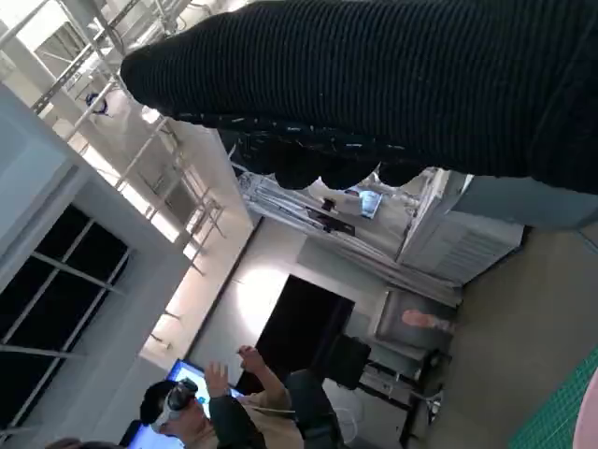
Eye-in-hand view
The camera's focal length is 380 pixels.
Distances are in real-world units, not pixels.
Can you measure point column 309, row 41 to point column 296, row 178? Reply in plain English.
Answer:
Approximately 59 millimeters.
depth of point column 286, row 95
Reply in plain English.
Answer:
73 millimeters, roughly.
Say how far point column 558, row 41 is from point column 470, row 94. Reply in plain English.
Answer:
Roughly 13 millimeters in a straight line.
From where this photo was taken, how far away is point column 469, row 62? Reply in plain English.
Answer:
It's roughly 60 millimeters from the lens.
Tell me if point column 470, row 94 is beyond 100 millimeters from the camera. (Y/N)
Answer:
N.
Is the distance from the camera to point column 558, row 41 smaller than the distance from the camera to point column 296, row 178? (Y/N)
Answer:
Y.
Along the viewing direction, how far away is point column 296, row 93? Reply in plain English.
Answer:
It's 72 millimeters away.
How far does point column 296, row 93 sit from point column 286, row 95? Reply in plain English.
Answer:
About 2 millimeters apart.
